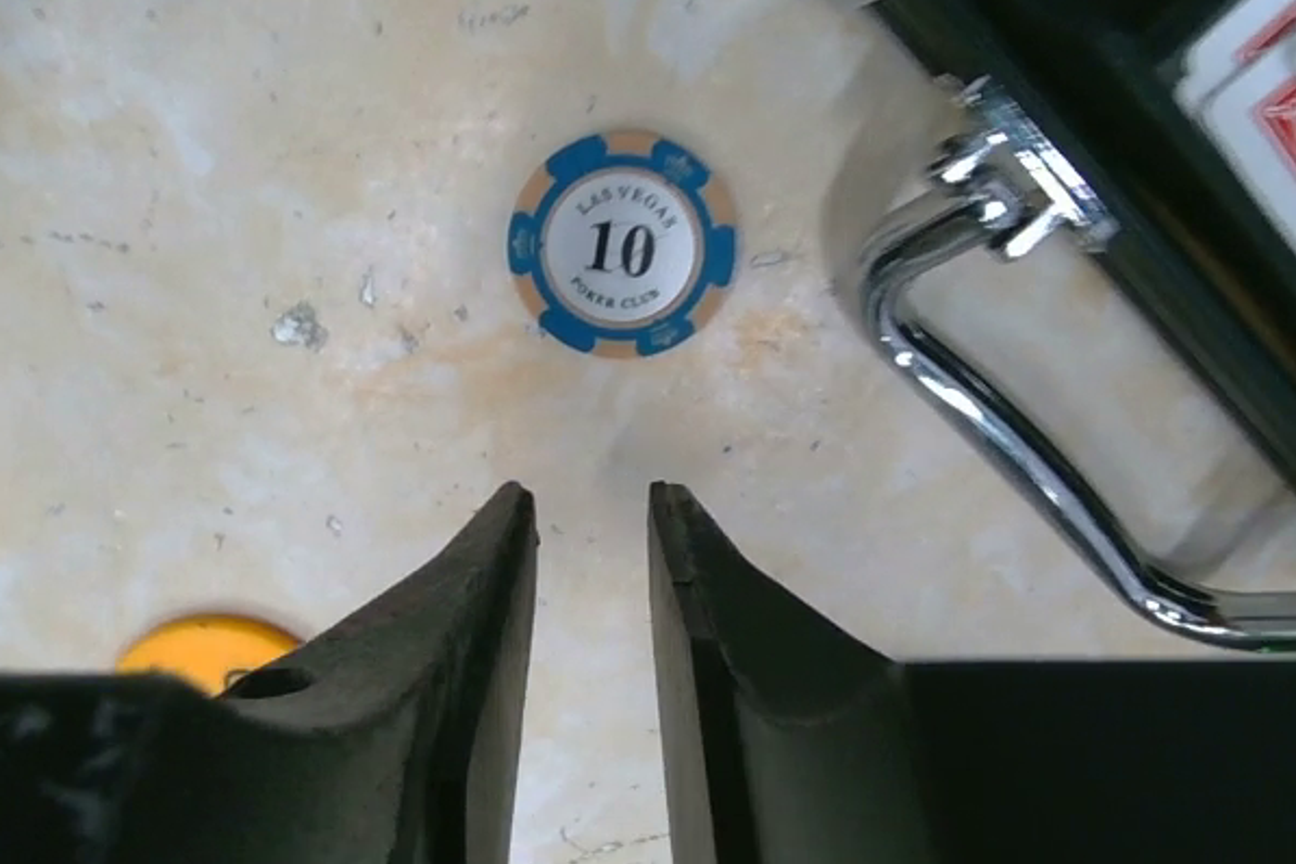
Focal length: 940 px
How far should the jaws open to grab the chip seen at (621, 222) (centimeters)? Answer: about 4.0 centimeters
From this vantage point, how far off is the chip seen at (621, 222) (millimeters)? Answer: about 165 millimeters
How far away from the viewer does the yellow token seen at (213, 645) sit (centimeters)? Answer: about 18.4 centimeters
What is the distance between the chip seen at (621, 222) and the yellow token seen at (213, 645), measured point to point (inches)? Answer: about 4.5 inches
